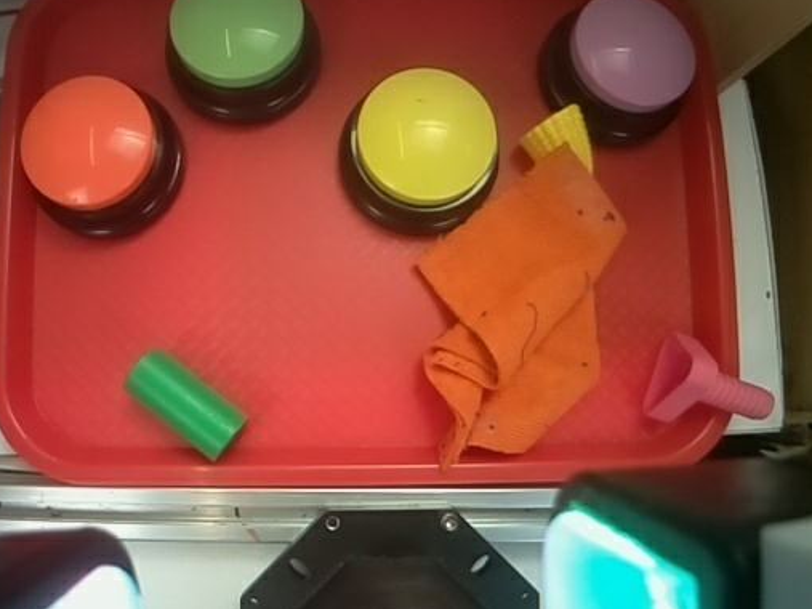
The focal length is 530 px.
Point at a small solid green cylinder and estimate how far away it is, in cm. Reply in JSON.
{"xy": [188, 404], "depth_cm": 25.7}
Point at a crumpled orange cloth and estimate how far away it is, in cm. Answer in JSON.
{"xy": [521, 316], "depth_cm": 25.9}
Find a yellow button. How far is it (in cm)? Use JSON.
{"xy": [423, 143], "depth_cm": 25.1}
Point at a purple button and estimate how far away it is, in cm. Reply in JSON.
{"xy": [628, 58], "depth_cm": 26.3}
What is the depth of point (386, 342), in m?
0.285
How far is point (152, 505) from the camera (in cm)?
27.7
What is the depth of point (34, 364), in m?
0.283
